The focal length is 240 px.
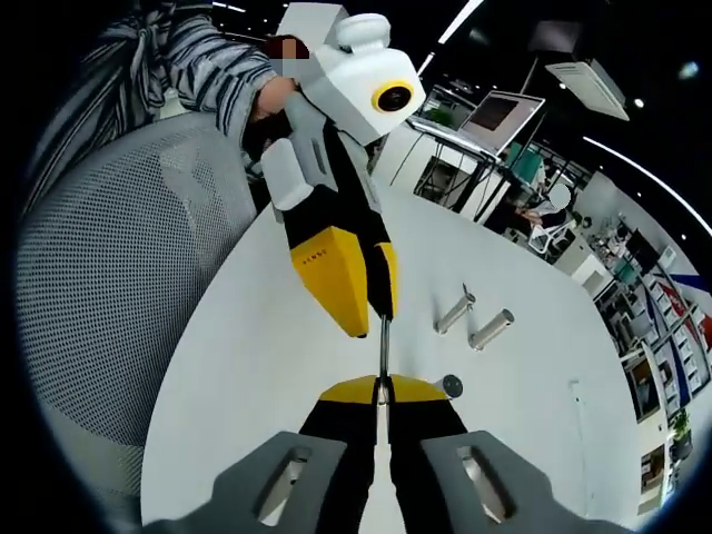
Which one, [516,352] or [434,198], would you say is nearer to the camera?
[516,352]

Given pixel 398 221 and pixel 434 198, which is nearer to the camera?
pixel 398 221

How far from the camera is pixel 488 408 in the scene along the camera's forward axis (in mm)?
210

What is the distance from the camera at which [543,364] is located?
293 mm

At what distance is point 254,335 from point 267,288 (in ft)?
0.182

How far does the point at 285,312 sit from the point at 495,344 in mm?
275

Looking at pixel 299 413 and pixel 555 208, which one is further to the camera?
pixel 555 208

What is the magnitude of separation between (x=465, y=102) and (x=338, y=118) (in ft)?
15.860

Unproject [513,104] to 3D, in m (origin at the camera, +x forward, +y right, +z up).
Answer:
(0.473, 0.432, 0.509)

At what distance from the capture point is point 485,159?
1.667 feet

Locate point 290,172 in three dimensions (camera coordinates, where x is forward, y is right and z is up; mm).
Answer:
(94, -35, 44)

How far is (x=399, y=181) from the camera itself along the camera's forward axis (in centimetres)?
198.4

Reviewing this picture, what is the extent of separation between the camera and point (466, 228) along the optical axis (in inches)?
20.56

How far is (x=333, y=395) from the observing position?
8.6 cm

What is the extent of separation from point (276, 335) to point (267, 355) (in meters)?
0.022

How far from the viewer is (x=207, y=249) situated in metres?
0.226

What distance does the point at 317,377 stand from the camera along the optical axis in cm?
18.3

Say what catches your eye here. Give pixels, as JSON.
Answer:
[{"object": "cotter pin", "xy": [383, 350]}]
